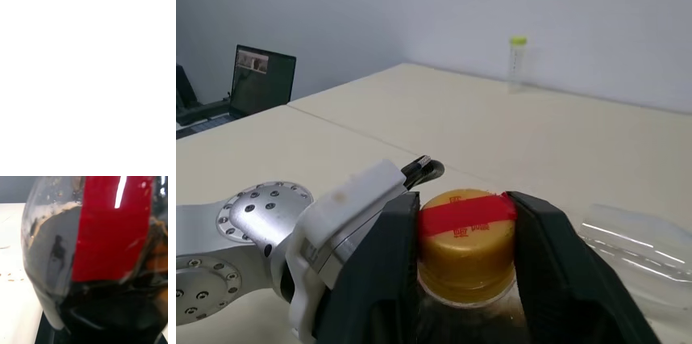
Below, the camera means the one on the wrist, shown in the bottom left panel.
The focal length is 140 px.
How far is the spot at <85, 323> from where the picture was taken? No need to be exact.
roughly 3 inches
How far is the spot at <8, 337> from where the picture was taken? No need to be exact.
roughly 6 inches
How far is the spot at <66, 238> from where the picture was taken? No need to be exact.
roughly 5 inches
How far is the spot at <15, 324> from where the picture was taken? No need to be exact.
roughly 6 inches
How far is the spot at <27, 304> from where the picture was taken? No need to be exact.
roughly 7 inches
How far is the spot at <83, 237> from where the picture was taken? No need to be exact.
roughly 5 inches
